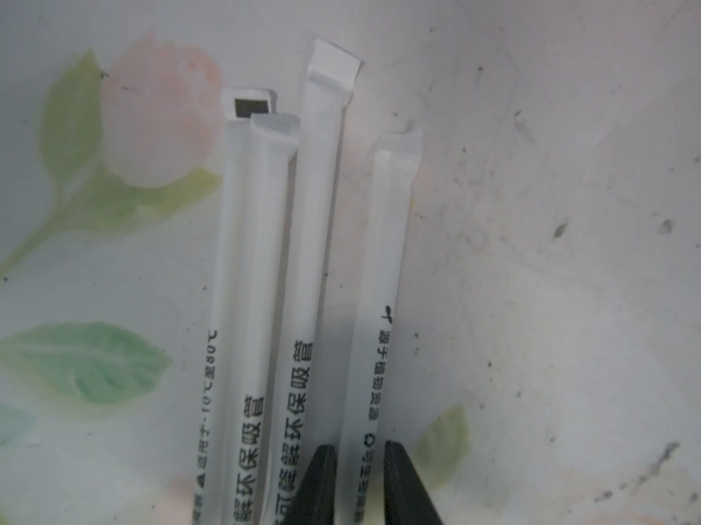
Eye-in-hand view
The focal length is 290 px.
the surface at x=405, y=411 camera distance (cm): 9.3
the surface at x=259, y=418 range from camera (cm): 9.2
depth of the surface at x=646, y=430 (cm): 9.3
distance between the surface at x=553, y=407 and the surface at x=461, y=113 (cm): 9.5
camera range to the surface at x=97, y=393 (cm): 9.3
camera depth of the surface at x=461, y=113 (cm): 9.6
